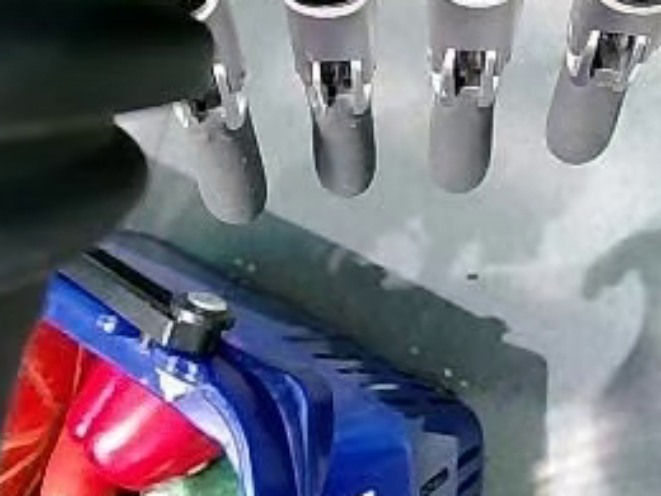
> Ranking the point at 268,441 and the point at 212,158 by distance from the camera, which comes out farther?
point at 268,441
> Ranking the point at 425,296 and the point at 466,164 by distance from the camera, which comes out farther?
point at 425,296
> Ranking the point at 601,212 and the point at 141,367 by distance from the camera, which comes out farther?
point at 601,212
> depth of the point at 224,316
Measure in centimeters.
27.5
> What's the distance between the point at 212,158 and the point at 141,367, in centimeters?
13.6
> How distant is the point at 425,296 from the point at 268,441, in centimeters?
36.2
